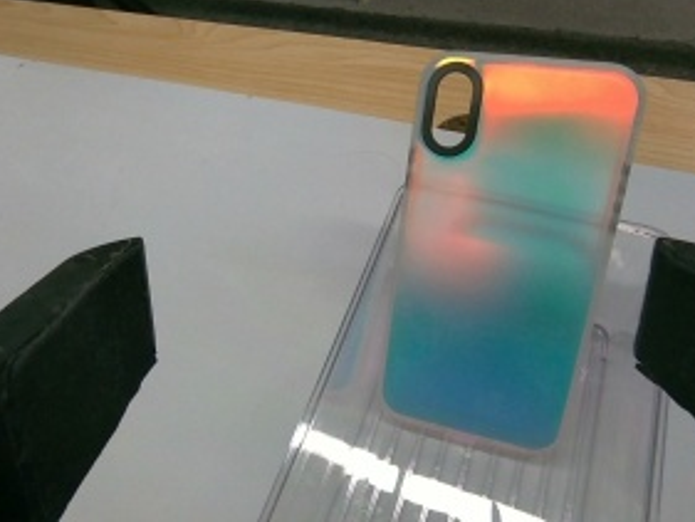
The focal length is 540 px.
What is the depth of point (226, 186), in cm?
32.0
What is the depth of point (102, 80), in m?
0.40
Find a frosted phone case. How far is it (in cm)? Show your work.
Pixel: (510, 194)
Opposite edges: (470, 438), (537, 61)
Size in pixels = sqrt((537 - 470)^2 + (438 - 61)^2) = 383 px
Actual size: about 14.3 cm
Depth = focal length * actual size / size in pixels = 540 * 14.3 / 383 = 20.2 cm
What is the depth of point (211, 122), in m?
0.35
